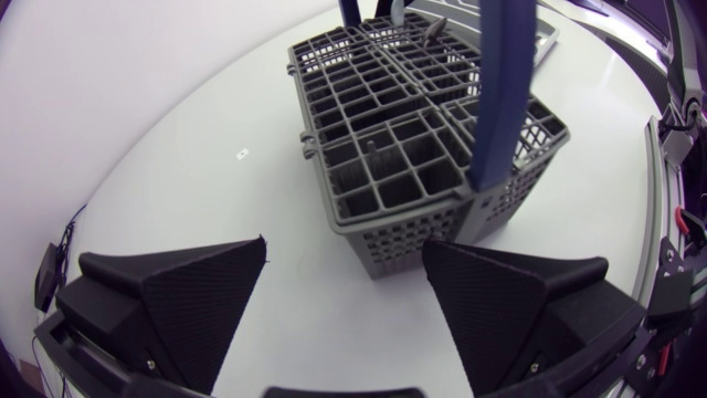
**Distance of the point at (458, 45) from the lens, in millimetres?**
About 171 millimetres

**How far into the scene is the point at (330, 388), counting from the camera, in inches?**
About 6.0 inches

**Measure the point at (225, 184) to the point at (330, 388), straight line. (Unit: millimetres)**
About 270 millimetres

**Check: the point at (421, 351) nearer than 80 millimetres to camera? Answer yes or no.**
No

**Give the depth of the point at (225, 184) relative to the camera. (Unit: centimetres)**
About 30.9 centimetres

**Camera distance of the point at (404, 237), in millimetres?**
About 132 millimetres

